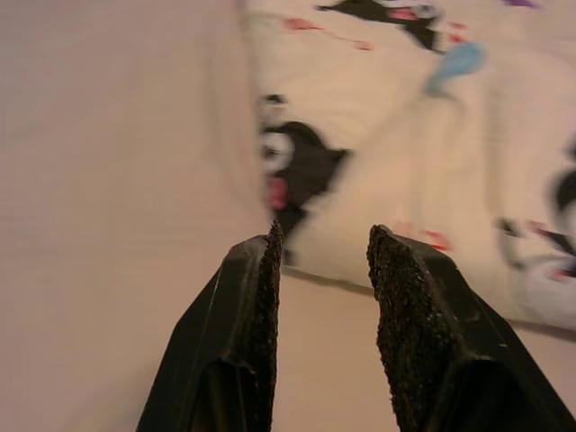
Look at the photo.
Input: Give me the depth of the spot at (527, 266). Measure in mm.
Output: 320 mm
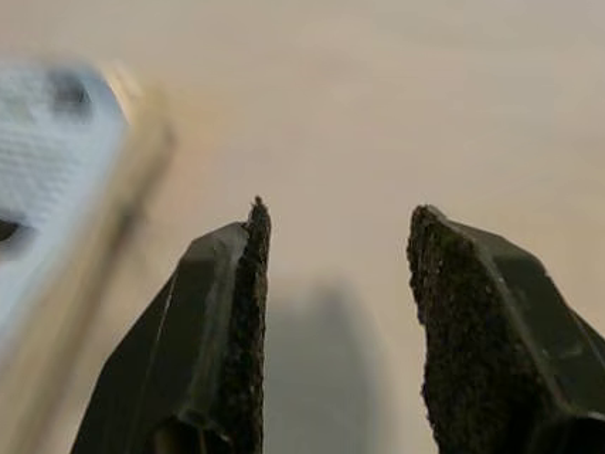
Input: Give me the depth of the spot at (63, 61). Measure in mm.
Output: 248 mm
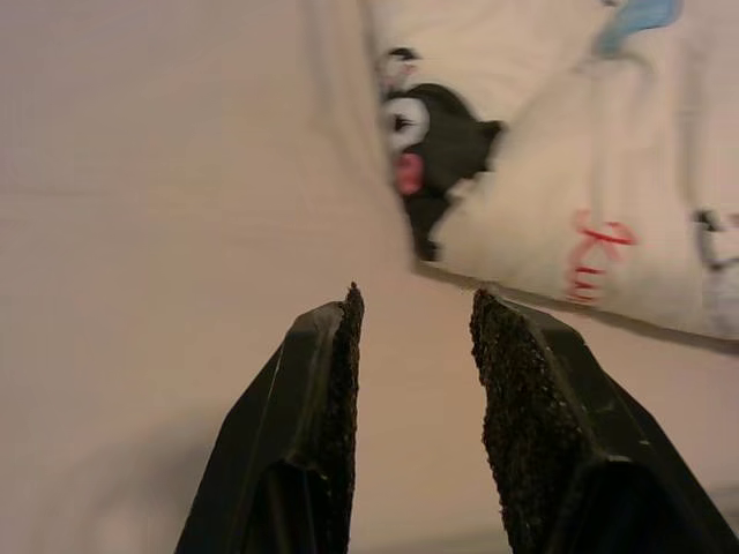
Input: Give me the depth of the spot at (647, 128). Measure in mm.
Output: 382 mm
